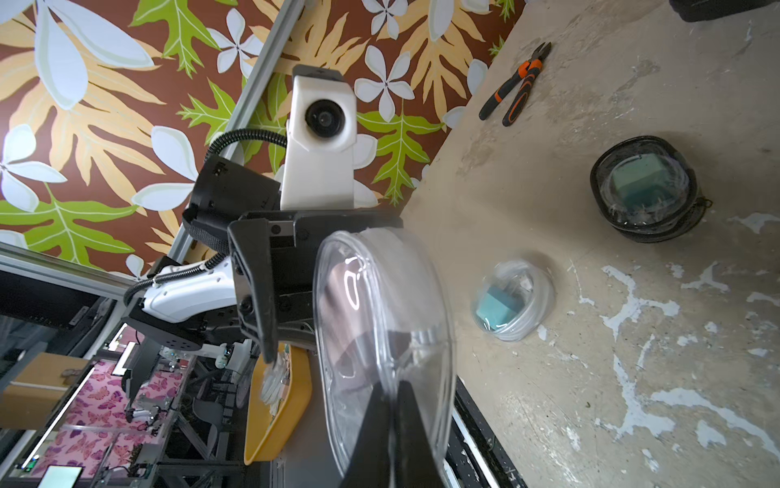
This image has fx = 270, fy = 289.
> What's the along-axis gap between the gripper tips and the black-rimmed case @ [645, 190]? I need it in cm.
That'd be 20.8 cm.
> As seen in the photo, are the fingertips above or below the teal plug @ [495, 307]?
The fingertips appear below the teal plug @ [495, 307] in the photo.
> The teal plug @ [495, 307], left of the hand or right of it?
It's right for the teal plug @ [495, 307].
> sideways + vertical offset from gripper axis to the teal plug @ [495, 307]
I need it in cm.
Move 13.7 cm right and 14.2 cm down.
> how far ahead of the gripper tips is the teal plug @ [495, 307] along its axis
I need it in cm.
About 22.4 cm, forward only.
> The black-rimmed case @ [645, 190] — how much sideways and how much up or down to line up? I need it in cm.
25.7 cm right and 0.9 cm up, roughly.
